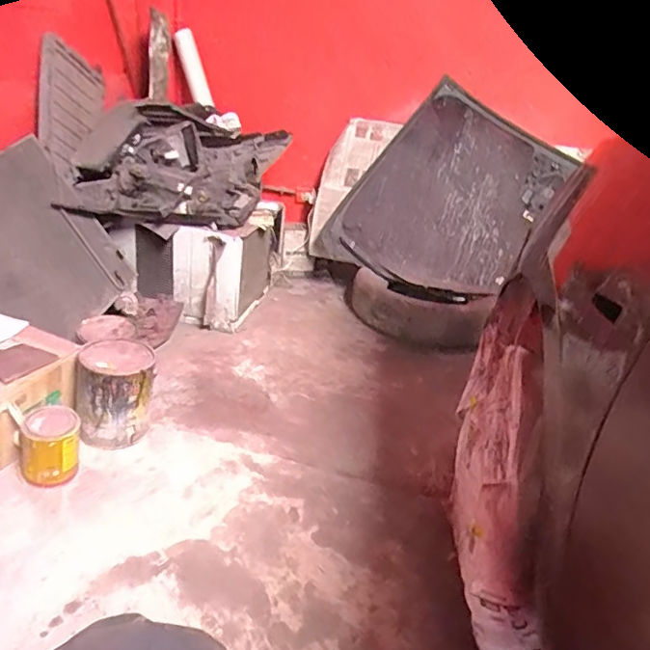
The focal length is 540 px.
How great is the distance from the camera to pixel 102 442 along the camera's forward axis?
115.9 cm

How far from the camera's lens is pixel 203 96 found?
1.643 metres

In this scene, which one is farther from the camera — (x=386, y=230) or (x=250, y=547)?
(x=386, y=230)

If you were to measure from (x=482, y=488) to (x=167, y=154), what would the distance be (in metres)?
1.088

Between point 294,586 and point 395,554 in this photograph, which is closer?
point 294,586

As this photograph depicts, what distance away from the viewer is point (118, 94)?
1.486m

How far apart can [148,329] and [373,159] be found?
2.965 feet

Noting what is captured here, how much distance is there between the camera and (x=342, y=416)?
4.958 ft

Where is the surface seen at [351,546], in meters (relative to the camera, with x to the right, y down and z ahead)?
(0.055, 0.456, 1.107)

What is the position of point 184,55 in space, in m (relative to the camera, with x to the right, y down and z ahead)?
(-0.383, -0.736, 1.466)

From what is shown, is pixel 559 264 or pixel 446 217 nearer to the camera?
pixel 559 264

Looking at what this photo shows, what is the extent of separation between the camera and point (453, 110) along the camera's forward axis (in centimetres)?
165.8

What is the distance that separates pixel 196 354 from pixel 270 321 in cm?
26.3

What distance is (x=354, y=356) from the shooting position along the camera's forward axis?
68.63 inches

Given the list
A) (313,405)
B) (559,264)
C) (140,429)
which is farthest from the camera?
(313,405)

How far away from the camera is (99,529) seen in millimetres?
1017

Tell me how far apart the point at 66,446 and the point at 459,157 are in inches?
55.24

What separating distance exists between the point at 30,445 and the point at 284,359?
0.836m

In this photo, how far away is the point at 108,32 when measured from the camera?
4.124 feet

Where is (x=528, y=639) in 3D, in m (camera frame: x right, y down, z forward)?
(0.327, 0.507, 0.864)

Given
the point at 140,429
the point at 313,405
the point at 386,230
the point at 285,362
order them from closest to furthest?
the point at 140,429 → the point at 313,405 → the point at 285,362 → the point at 386,230

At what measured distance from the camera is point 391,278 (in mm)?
1981

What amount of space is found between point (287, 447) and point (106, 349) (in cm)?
51.4
